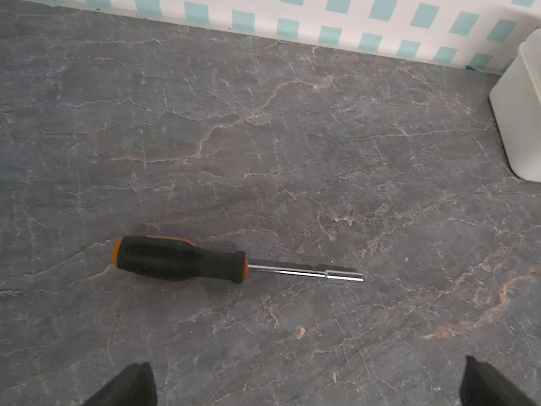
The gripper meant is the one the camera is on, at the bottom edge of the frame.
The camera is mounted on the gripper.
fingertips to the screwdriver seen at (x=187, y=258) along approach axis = 0.13 m
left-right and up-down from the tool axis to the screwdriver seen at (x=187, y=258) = left: 0.08 m and down: 0.05 m
